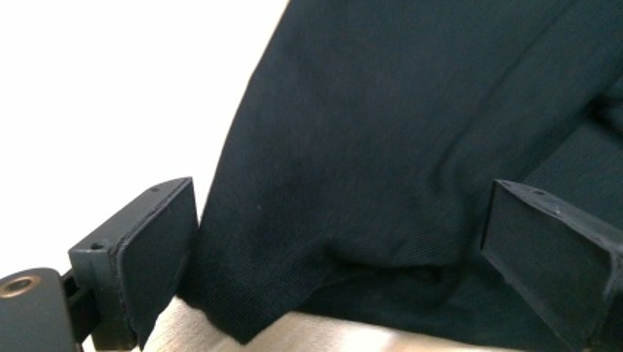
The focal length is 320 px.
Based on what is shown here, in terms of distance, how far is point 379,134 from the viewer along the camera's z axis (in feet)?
0.528

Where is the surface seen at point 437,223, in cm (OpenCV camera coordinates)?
(5.9, 2.2, 15.1)

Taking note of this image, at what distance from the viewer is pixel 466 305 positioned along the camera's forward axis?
5.74 inches

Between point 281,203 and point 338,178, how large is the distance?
0.031 meters

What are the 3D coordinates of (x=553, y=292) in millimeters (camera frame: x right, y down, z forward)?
(56, 27, 73)

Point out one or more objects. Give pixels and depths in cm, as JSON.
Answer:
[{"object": "black cloth", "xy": [410, 147], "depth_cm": 16.3}]

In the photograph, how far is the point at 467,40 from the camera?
0.176m

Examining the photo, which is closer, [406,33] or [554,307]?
[554,307]

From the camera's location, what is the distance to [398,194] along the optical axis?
155 mm

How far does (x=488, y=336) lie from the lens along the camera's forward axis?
144 millimetres

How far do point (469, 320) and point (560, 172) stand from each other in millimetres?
100

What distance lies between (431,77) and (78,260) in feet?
0.554

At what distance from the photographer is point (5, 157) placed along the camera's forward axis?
133 mm

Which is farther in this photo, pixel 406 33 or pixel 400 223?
pixel 406 33

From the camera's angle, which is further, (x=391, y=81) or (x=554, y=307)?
(x=391, y=81)

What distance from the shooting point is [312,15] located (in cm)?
16.3

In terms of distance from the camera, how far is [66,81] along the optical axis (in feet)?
0.493

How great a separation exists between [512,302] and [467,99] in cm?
10.4
